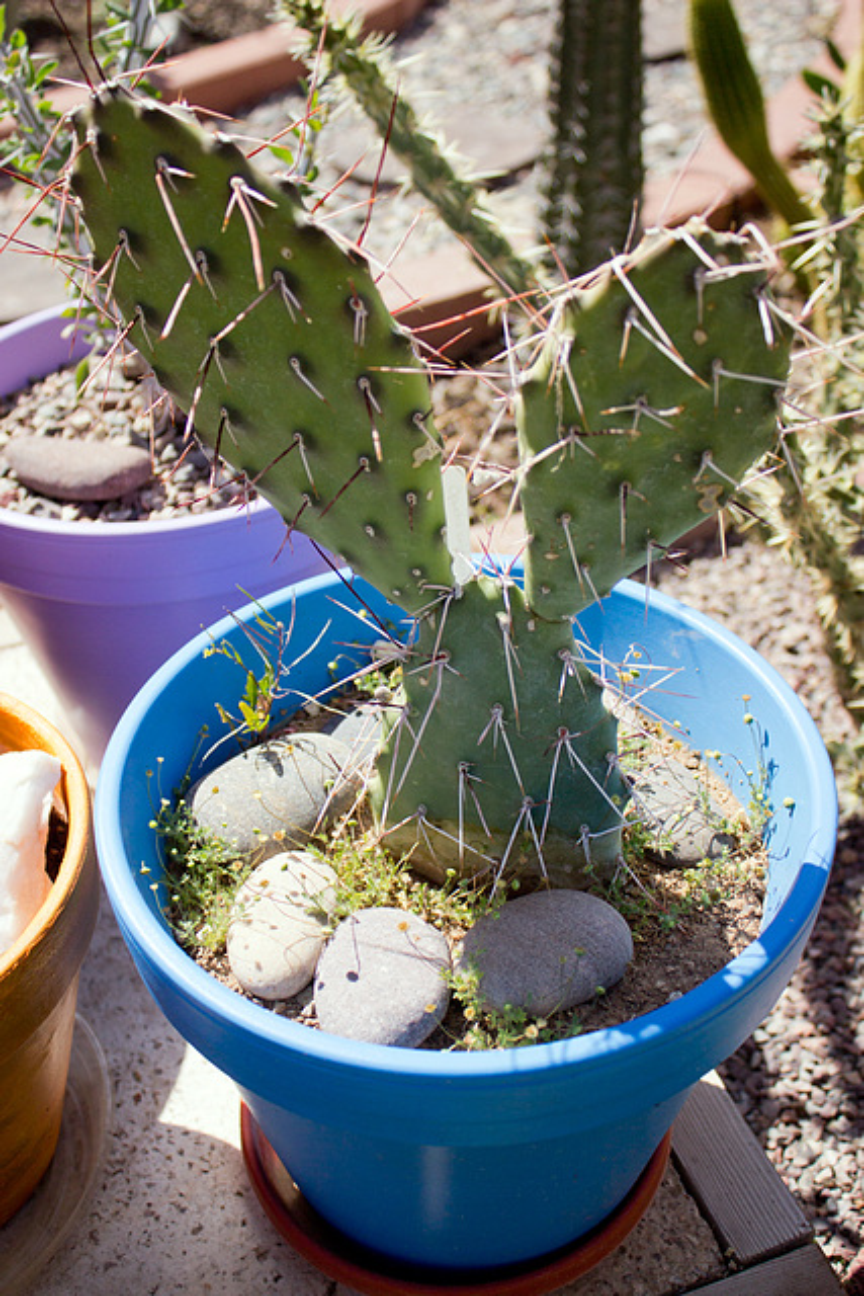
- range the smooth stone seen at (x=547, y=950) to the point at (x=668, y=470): 19 cm
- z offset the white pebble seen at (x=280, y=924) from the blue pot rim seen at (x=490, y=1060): 10 cm
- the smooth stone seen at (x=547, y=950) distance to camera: 65 cm
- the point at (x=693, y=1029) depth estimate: 59 cm
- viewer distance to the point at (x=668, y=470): 57 cm
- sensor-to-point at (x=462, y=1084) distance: 58 cm
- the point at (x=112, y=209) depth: 58 cm
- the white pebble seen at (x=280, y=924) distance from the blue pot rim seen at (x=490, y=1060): 13 cm
